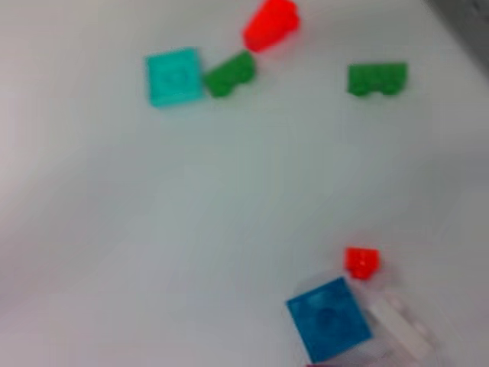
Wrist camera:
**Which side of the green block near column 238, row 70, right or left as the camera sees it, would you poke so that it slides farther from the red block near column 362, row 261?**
right

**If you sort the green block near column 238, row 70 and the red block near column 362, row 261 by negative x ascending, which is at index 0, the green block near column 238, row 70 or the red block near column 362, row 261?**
the red block

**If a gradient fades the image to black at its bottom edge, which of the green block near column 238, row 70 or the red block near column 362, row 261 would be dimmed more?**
the red block

